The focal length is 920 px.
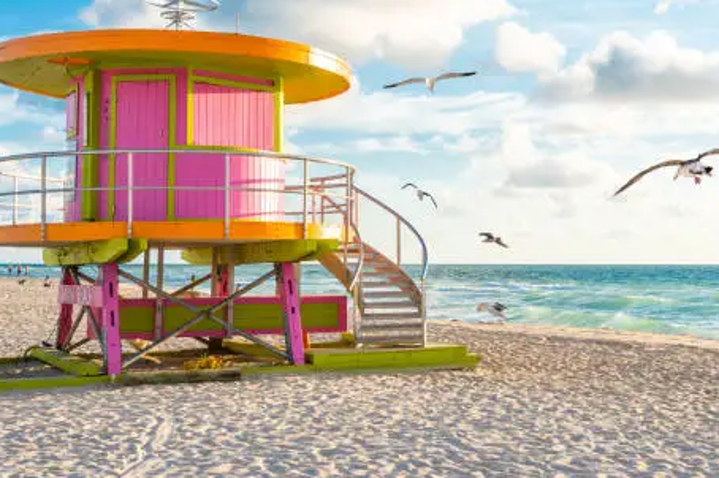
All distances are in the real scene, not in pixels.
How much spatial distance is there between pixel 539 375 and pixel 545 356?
10.5 ft

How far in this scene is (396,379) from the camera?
45.5 feet

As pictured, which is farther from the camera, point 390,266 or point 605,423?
point 390,266

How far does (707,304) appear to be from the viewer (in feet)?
173

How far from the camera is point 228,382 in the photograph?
1353 centimetres

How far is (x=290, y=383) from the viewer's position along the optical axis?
13.3 m

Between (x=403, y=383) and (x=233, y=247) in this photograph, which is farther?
(x=233, y=247)

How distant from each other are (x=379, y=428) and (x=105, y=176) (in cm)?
633

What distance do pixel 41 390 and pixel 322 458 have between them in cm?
569

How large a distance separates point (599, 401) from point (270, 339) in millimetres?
10997

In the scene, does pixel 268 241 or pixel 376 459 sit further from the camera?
pixel 268 241

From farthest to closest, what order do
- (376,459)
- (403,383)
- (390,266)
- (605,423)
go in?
(390,266) → (403,383) → (605,423) → (376,459)

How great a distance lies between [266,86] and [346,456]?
7344mm

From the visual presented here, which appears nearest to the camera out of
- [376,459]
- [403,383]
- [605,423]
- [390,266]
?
[376,459]

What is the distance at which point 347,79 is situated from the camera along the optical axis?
15.5m

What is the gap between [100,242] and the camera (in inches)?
515

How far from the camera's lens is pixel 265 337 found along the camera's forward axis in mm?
22284

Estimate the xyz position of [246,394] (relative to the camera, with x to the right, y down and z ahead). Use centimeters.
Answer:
(-150, 206, 1236)

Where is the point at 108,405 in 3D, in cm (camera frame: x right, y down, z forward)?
(-307, 204, 1148)

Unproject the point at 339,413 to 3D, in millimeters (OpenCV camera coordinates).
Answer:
(-230, 2049, 10906)

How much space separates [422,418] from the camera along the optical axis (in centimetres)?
1063

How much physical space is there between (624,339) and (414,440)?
1671 centimetres

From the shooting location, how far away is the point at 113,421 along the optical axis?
10440 mm
